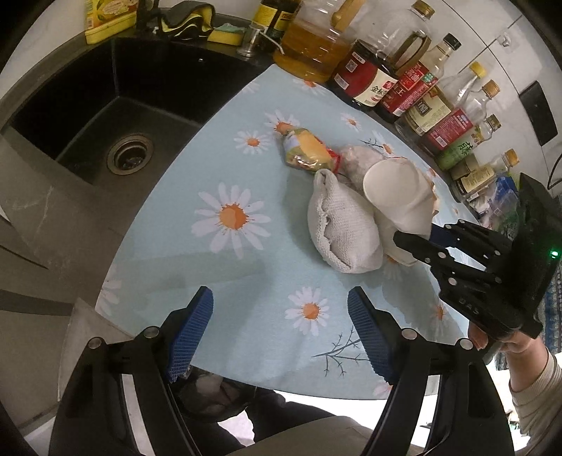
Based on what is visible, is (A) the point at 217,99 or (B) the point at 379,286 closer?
(B) the point at 379,286

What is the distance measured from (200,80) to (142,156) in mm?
194

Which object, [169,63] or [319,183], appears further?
[169,63]

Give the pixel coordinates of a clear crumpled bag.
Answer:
(355, 161)

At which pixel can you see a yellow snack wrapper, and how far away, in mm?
[306,151], 208 mm

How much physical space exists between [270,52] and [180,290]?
40.8 cm

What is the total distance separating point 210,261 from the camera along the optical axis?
0.160 metres

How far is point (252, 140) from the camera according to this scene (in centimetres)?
21.3

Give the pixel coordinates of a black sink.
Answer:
(105, 105)

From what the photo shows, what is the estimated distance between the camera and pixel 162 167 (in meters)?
0.369

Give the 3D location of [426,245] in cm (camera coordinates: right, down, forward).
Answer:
(12.2, 0.9, 15.4)

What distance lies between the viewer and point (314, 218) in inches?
6.71

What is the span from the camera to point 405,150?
343 millimetres

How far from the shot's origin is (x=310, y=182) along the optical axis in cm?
22.2

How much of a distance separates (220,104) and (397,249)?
15.55 inches

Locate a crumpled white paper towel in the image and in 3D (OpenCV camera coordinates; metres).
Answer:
(342, 232), at (0.047, -0.002, 0.164)

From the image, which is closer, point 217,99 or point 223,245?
point 223,245

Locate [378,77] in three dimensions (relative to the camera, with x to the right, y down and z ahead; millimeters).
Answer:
(154, -251, 255)

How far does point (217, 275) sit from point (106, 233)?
288 mm

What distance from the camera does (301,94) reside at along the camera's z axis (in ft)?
0.921

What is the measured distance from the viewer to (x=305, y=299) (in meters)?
0.177
